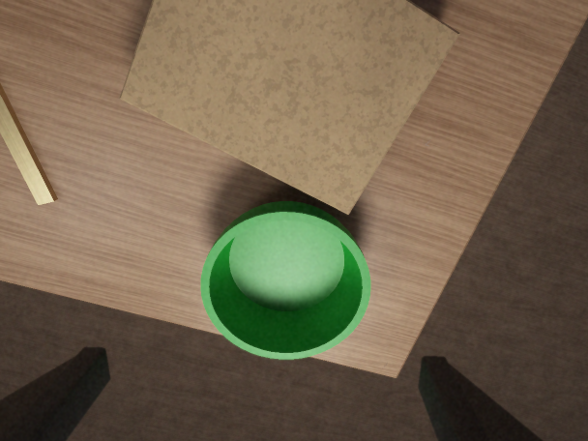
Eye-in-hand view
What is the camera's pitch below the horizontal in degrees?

approximately 69 degrees

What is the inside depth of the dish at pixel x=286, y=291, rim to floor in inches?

approximately 1.1 inches

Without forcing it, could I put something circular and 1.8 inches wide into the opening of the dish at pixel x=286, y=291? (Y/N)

Y

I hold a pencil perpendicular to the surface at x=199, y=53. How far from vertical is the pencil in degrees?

approximately 0 degrees

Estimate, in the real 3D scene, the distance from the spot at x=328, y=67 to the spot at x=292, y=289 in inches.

approximately 4.5 inches

